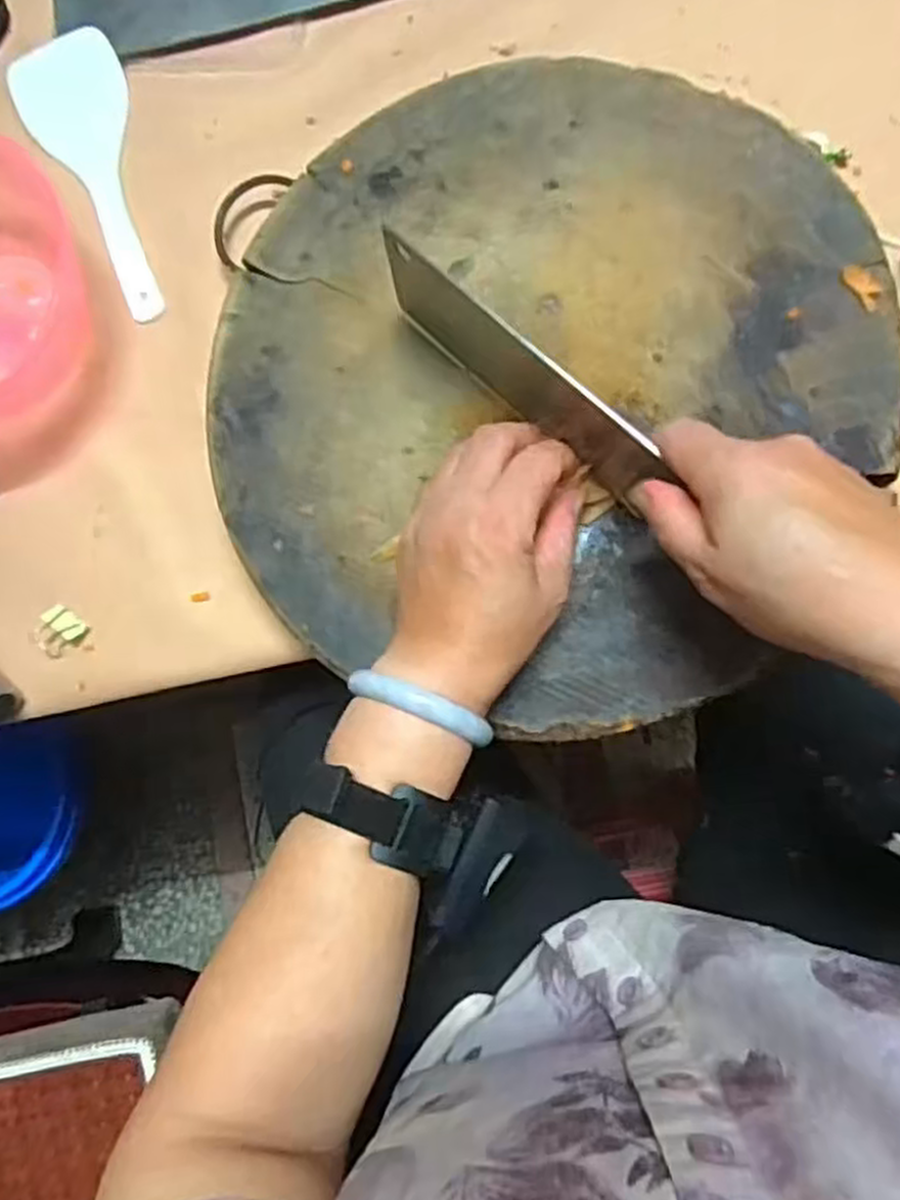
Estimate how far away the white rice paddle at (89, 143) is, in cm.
50.3
